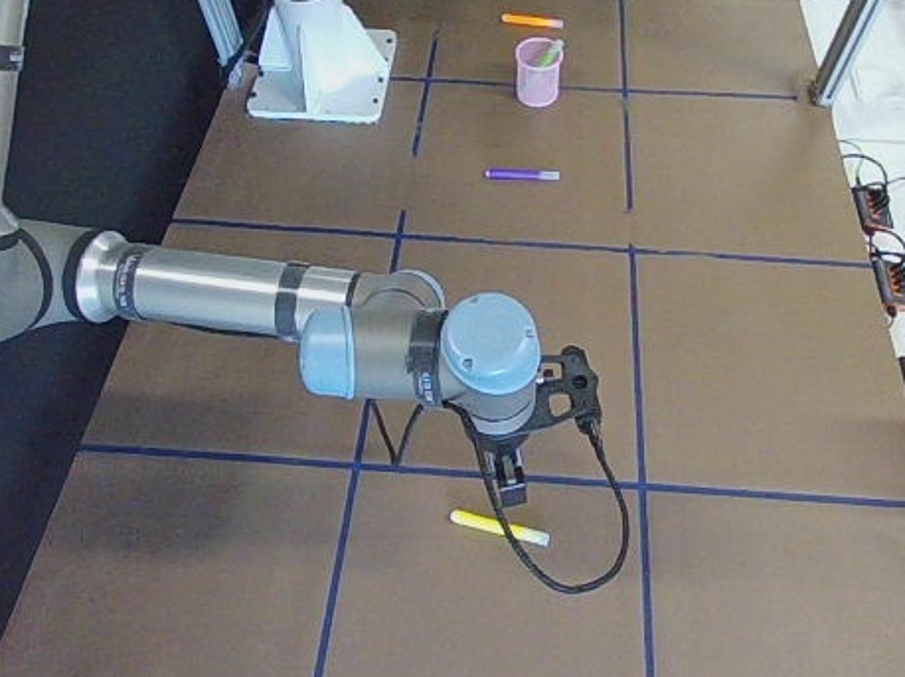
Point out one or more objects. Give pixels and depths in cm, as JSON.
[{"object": "orange black connector module", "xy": [872, 202], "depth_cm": 138.6}, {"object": "orange highlighter pen", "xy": [516, 18], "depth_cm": 158.7}, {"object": "purple highlighter pen", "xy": [528, 174], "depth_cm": 133.0}, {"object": "aluminium frame post", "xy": [870, 10], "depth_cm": 124.6}]
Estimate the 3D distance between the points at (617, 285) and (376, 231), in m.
0.421
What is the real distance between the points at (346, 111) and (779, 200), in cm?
82.3
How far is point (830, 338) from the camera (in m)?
1.145
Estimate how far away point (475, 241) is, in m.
1.249
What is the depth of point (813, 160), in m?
1.357
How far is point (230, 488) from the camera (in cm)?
100.6
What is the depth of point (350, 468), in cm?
102.3
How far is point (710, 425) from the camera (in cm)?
105.9
